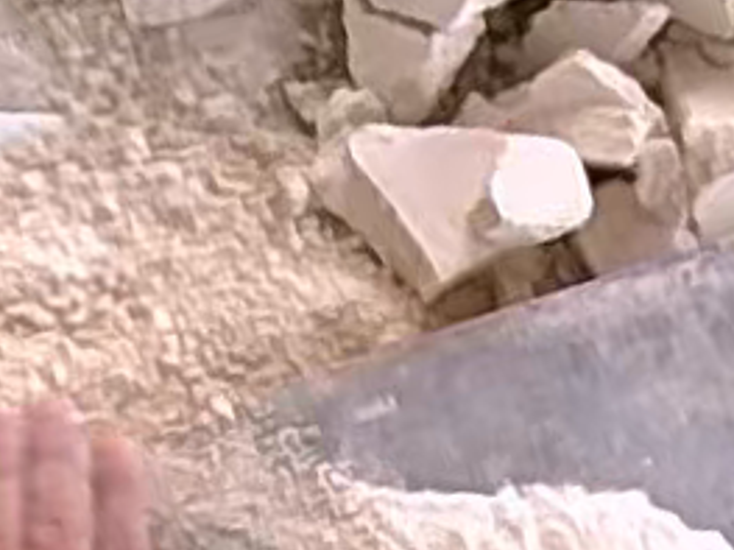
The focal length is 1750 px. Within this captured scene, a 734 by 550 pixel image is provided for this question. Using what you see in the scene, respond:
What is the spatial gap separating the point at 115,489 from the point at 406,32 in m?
0.24

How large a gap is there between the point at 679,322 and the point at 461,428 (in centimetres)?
9.1

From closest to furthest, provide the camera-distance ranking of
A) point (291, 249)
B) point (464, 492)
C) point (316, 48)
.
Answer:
point (464, 492) → point (291, 249) → point (316, 48)

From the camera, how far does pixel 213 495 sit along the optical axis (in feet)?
1.96

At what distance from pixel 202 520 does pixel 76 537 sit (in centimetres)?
4.8

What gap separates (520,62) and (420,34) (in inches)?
2.84

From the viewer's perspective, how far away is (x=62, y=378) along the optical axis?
0.61 m

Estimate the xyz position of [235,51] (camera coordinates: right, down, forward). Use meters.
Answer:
(-0.056, -0.096, 0.746)

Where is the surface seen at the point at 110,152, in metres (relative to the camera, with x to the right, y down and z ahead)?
(-0.103, -0.049, 0.700)

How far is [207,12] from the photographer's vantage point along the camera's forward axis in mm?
746

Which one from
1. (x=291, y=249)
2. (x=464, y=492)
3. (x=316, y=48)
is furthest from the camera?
(x=316, y=48)

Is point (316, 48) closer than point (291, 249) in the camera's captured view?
No

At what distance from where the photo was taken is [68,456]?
0.58 m

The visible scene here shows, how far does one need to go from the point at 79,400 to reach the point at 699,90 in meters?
0.29

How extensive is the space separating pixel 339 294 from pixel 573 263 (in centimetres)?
10.4

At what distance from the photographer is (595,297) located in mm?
638

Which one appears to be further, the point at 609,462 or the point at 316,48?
the point at 316,48

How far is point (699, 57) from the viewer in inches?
29.46

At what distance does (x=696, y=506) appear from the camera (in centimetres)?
60.7

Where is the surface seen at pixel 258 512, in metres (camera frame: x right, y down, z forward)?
(-0.037, 0.081, 0.596)

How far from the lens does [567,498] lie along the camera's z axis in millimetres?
604

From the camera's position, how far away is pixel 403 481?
605 mm
